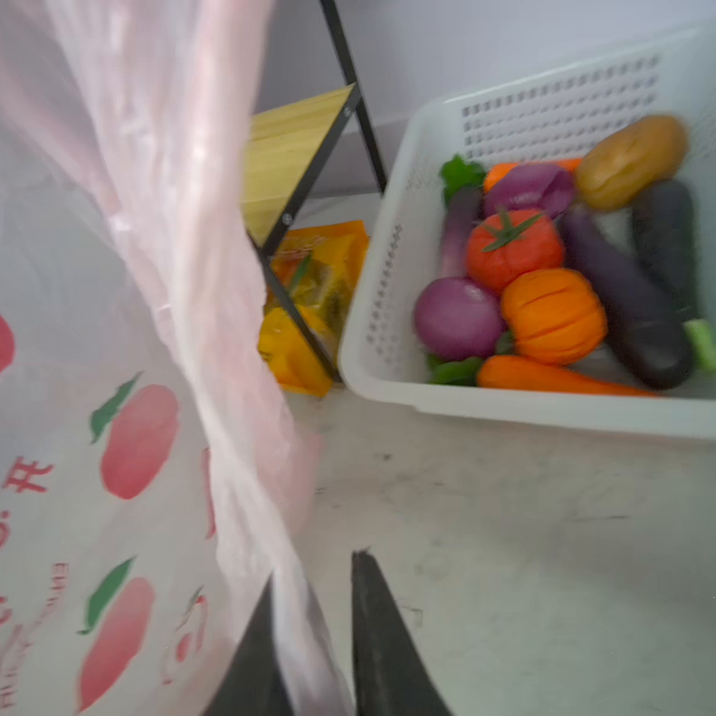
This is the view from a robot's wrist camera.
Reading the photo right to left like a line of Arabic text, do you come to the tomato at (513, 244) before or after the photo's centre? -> before
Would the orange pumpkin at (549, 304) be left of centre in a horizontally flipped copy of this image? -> yes
